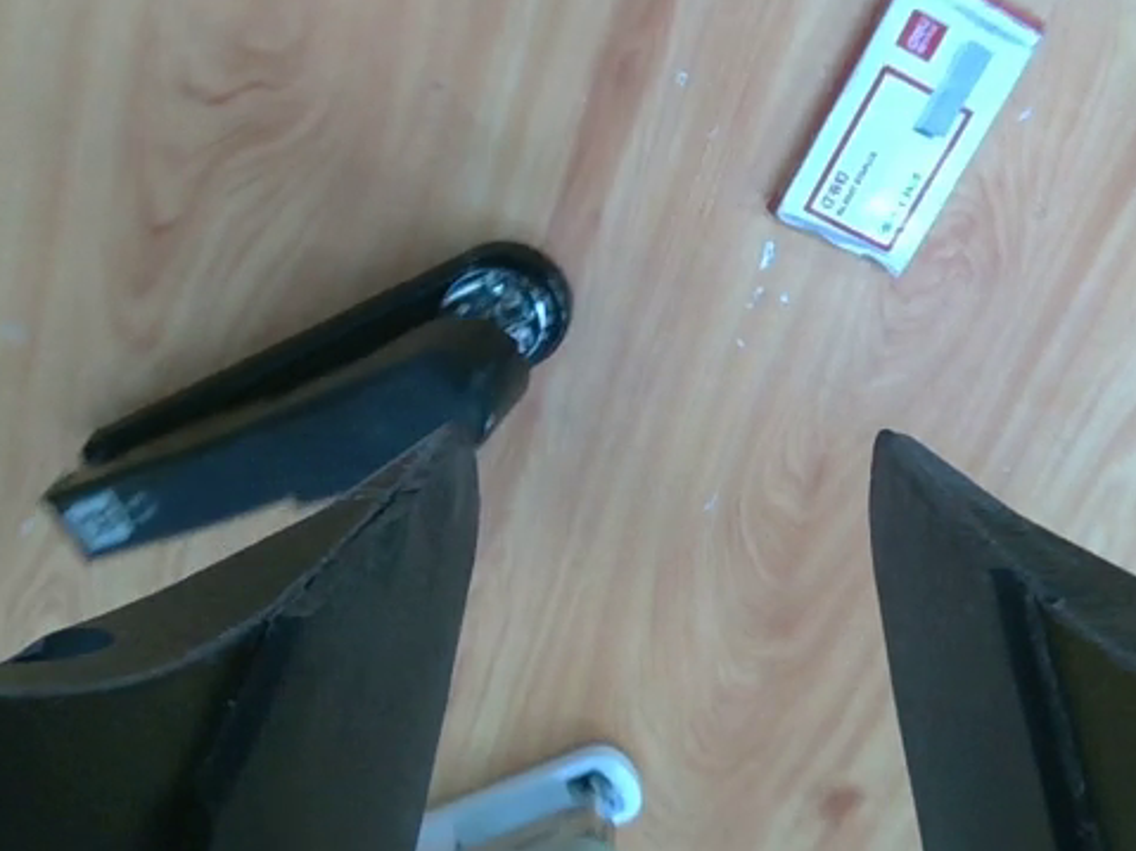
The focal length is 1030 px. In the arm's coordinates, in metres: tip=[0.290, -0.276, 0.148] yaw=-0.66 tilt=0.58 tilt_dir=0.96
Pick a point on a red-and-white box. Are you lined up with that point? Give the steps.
Red-and-white box: at (952, 46)
Spot straight below the gripper: (688, 233)
Offset right in the image ≈ 0.066 m
Offset up in the image ≈ 0.052 m
Image right, in the arm's axes = (cos(yaw), sin(yaw)) = (cos(-0.66), sin(-0.66)) = (0.790, -0.613)
Image up, in the arm's axes = (-sin(yaw), cos(yaw)) = (0.613, 0.790)
Move = offset right × image right + offset up × image up = 0.066 × (0.790, -0.613) + 0.052 × (0.613, 0.790) = (0.084, 0.001) m
Goal = tip + move = (0.290, -0.276) + (0.084, 0.001) = (0.374, -0.275) m
Length of the move = √(0.084² + 0.001²) = 0.084 m
Lined up (within 0.02 m)? 0.084 ≥ 0.02, so no
